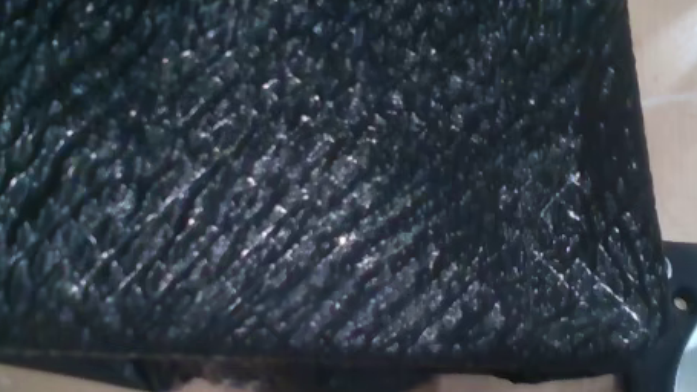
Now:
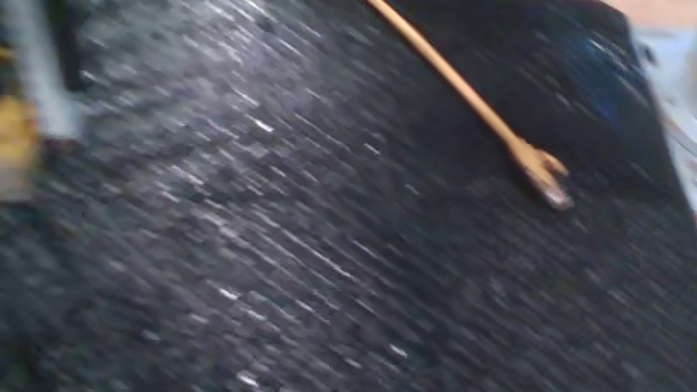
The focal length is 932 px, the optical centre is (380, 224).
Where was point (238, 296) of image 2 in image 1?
out of view
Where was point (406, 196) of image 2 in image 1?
out of view
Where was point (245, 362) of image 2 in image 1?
out of view
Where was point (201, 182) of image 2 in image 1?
out of view
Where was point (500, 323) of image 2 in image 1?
out of view
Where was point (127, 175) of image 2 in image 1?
out of view
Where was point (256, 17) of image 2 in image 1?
out of view
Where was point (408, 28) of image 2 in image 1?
out of view
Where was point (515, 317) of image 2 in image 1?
out of view
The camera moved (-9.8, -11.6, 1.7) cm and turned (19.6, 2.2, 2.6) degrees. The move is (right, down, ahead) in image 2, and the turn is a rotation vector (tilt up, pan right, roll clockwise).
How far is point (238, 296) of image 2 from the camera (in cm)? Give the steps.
In image 1: out of view, so can't triangulate
Estimated depth ~ 40.1 cm
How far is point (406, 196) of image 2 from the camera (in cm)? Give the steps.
In image 1: out of view, so can't triangulate
Estimated depth ~ 44.8 cm
